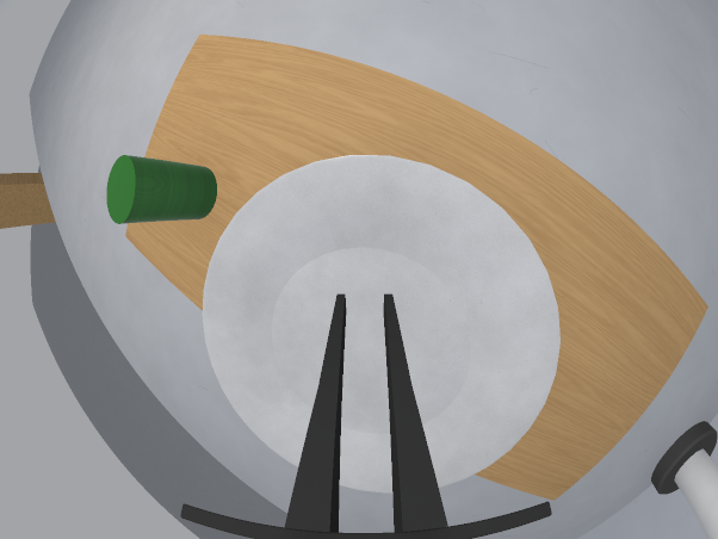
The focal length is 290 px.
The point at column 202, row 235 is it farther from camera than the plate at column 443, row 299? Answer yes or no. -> yes
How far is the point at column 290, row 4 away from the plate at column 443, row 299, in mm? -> 247 millimeters
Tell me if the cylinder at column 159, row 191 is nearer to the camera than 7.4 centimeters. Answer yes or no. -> no
